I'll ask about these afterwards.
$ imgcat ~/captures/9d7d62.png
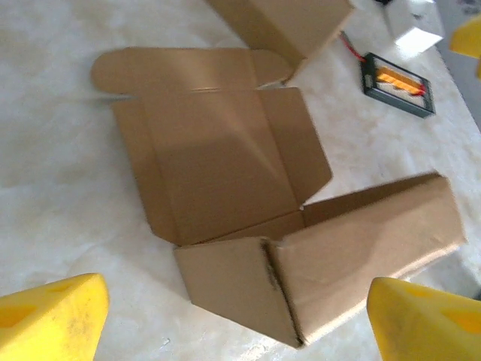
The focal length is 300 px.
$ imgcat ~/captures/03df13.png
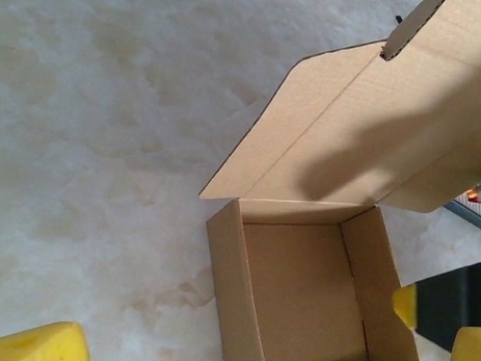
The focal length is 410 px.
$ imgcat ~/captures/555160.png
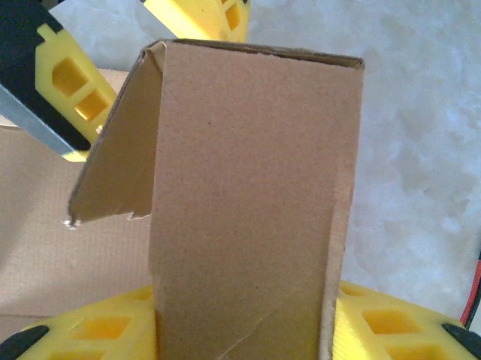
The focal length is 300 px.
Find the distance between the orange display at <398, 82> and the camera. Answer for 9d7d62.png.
45.2 centimeters
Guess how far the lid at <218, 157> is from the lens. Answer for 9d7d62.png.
31.0 centimeters
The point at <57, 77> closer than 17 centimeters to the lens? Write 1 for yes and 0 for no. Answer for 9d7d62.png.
0
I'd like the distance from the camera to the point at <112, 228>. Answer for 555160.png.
22.5 centimeters
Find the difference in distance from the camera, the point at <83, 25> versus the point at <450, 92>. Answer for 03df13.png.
13.1 centimeters
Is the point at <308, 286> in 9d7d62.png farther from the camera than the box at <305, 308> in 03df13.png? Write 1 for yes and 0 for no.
0
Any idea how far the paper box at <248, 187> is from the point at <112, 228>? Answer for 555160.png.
18.8 centimeters
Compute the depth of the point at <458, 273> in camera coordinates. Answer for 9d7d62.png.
42.5 centimeters
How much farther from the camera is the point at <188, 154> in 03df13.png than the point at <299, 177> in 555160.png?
27.9 centimeters
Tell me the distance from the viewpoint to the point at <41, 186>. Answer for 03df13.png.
28.1 centimeters
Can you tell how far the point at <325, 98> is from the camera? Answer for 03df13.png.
20.1 centimeters
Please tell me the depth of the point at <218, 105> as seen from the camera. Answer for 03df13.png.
38.8 centimeters
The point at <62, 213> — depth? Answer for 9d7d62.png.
23.6 centimeters
